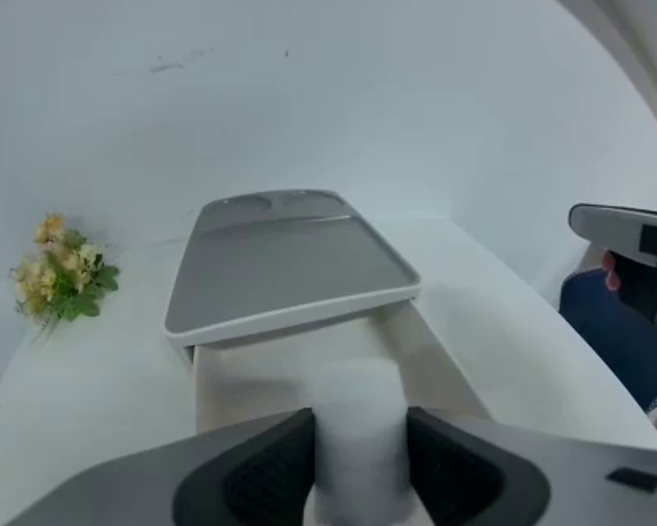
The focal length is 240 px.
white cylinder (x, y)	(360, 438)
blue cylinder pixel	Not in view.
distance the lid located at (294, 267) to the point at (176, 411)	16.7 cm.
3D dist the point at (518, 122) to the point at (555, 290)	85.7 cm.
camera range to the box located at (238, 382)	19.3 cm.
